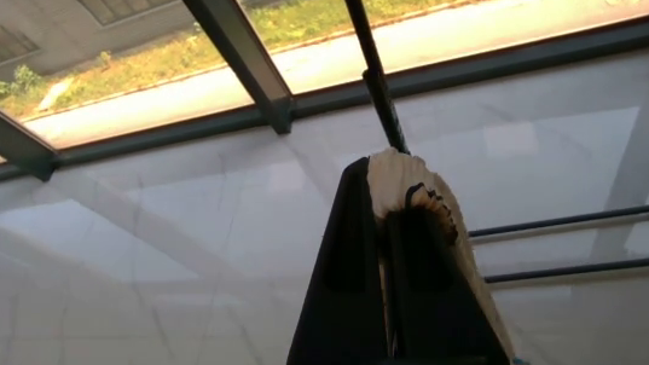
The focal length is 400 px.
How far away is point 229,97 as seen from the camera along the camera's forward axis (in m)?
1.370

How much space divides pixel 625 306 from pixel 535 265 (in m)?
0.172

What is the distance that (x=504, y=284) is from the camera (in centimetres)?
86.3

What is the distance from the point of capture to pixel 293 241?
1088 millimetres

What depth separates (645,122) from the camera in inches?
36.25

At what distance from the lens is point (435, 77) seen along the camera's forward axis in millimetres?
1146

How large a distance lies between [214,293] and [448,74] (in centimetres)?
89.9

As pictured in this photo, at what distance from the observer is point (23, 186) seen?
5.411 feet

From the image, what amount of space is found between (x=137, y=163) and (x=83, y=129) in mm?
287

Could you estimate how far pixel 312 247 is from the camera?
1.083 meters

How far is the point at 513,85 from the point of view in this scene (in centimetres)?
109.6

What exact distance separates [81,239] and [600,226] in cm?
151.1

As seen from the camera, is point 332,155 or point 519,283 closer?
point 519,283

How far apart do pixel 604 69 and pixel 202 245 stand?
3.974ft

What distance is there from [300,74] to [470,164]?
1.970ft

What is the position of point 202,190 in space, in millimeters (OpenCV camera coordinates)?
(-391, 24, 1294)

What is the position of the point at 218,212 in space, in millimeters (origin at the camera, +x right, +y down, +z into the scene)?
(-322, 89, 1224)

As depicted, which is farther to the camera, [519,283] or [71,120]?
[71,120]

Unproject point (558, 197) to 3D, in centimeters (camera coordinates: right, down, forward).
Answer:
(54.9, 3.5, 91.0)

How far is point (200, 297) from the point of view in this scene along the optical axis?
1091 mm
